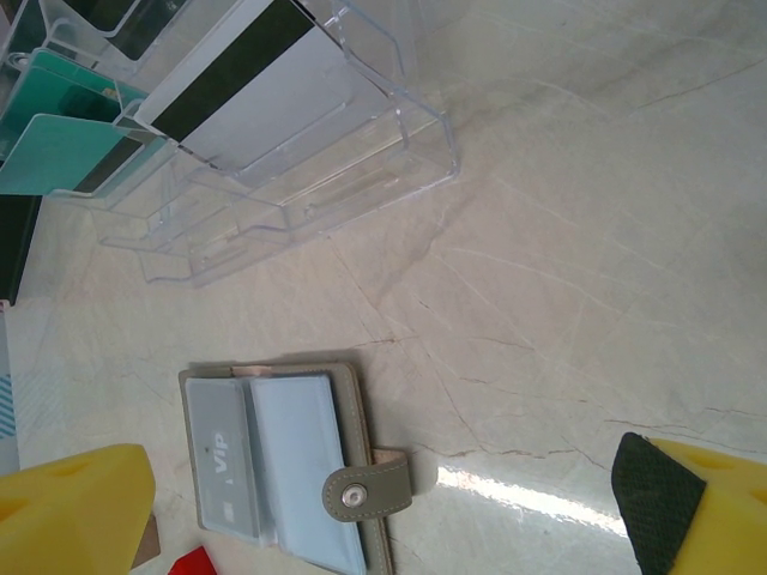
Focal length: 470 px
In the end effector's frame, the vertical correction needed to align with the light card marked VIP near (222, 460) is 0.139 m down.
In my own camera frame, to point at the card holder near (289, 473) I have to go down.
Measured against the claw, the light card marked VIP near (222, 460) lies left.
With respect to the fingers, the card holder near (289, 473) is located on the left.
